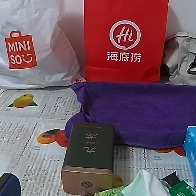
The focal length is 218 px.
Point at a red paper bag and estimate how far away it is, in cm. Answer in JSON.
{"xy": [124, 36], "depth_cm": 57.3}
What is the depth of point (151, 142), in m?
0.43
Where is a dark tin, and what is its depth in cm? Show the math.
Position in the image: (89, 151)
Endpoints: (64, 159), (113, 159)
Size in the image = 113 − 64 = 49 px
Physical size ≈ 7.8 cm
Depth = focal length × physical size ÷ size in the image = 218 × 7.8 ÷ 49 = 34.7 cm
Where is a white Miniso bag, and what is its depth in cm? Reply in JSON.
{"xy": [28, 43], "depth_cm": 49.6}
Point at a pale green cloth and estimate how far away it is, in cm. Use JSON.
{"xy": [143, 189], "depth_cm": 29.7}
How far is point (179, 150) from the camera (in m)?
0.44
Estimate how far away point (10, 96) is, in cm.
57.1
